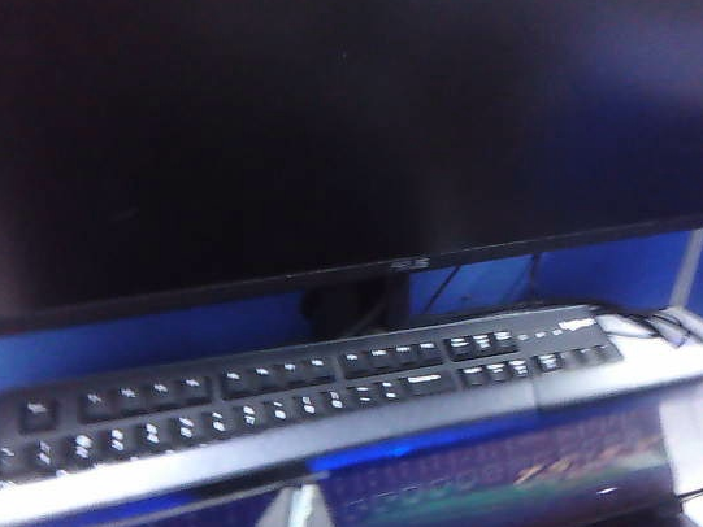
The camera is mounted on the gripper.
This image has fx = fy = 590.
From where the picture was taken, point [166, 148] is about 291 mm away.
distance from point [166, 148] to point [671, 274] is roughly 690 mm
Taking depth into account, point [248, 322] and point [520, 99] are 275 mm apart.
